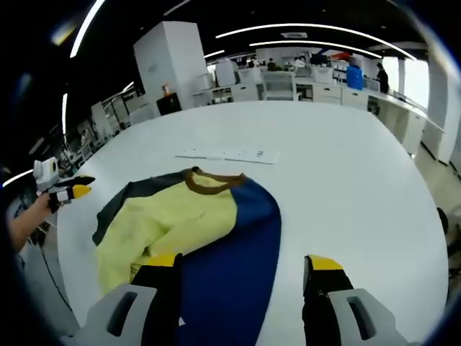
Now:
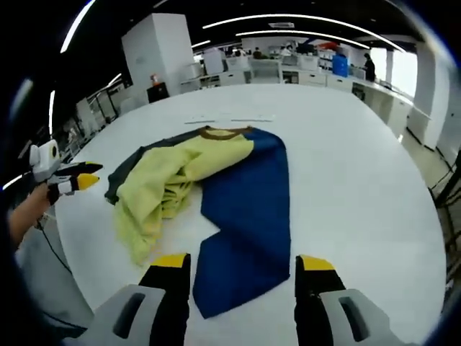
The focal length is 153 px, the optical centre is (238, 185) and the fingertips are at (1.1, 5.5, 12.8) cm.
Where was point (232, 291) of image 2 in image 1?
out of view
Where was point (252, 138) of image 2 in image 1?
[239, 198]
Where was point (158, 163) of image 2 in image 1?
[129, 230]
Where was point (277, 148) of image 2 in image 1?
[267, 221]
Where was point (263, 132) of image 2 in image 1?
[255, 186]
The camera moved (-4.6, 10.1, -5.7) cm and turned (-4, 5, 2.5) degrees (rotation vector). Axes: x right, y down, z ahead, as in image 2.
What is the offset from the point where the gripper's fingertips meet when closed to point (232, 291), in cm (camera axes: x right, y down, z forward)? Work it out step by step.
In image 1: out of view, so can't triangulate
Estimated depth ≈ 13.1 cm
Right of the camera ≈ -0.7 cm
Down from the camera ≈ 11.0 cm
Offset = (right, down, depth) - fingertips = (-0.7, 11.0, 13.1) - (1.1, 5.5, 12.8) = (-1.8, 5.5, 0.3) cm
Between the fingers? no
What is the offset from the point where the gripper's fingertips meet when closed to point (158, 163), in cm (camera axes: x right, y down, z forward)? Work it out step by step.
In image 1: (129, 230)
Lens distortion: too large to triangulate
Estimated depth ≈ 21.7 cm
Right of the camera ≈ -12.8 cm
Down from the camera ≈ -3.4 cm
Offset = (right, down, depth) - fingertips = (-12.8, -3.4, 21.7) - (1.1, 5.5, 12.8) = (-13.9, -8.9, 8.9) cm
Between the fingers? no
